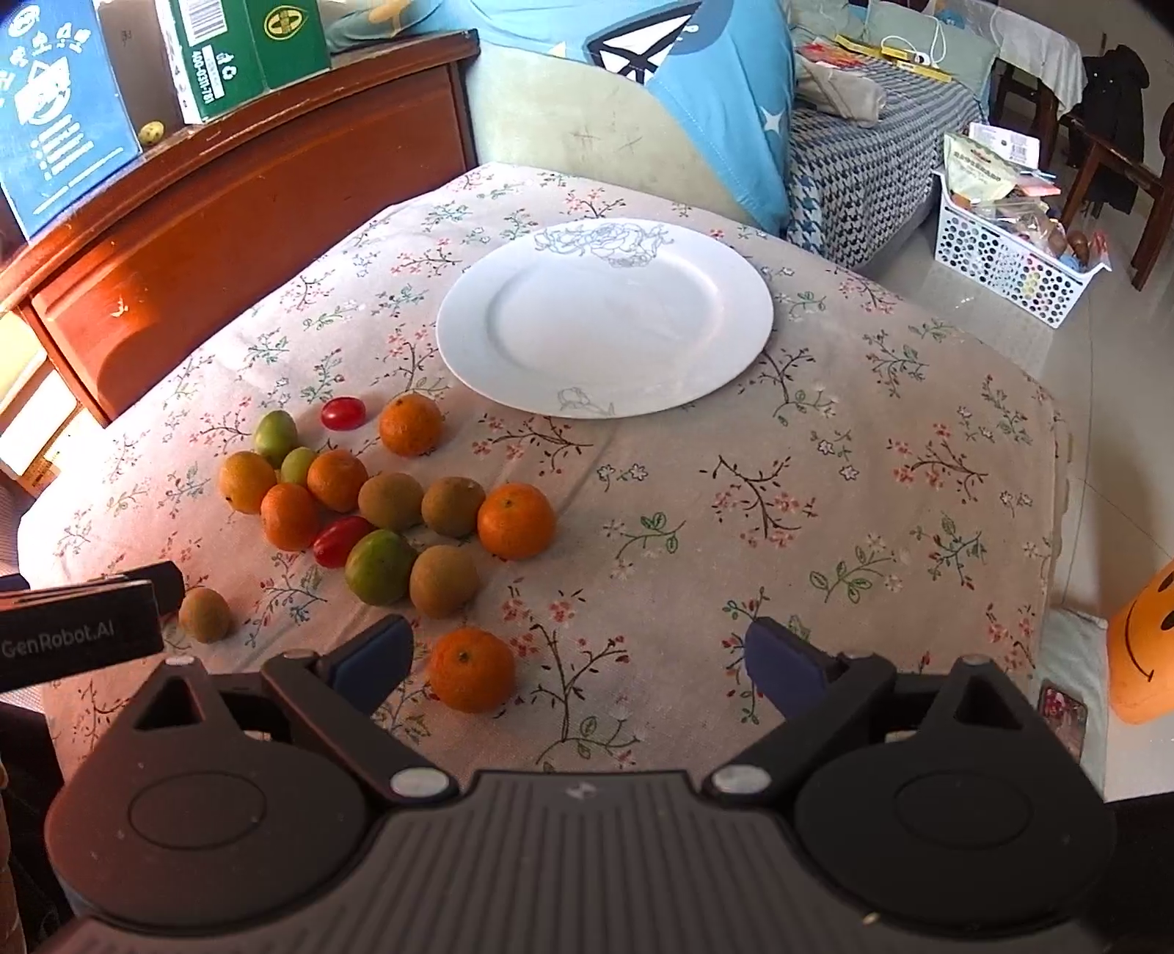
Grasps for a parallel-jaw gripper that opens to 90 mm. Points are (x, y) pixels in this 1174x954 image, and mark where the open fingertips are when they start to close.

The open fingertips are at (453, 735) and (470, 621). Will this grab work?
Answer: Yes

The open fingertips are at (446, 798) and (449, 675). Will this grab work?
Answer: No

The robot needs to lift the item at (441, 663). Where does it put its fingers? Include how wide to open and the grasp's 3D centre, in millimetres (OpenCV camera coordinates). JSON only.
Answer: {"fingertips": [[425, 720], [533, 636]], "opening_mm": 54, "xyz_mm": [-38, 70, 197]}

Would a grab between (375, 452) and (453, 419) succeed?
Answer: Yes

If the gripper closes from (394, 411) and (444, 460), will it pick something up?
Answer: Yes

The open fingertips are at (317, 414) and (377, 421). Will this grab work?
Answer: Yes

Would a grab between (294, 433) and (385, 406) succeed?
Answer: No

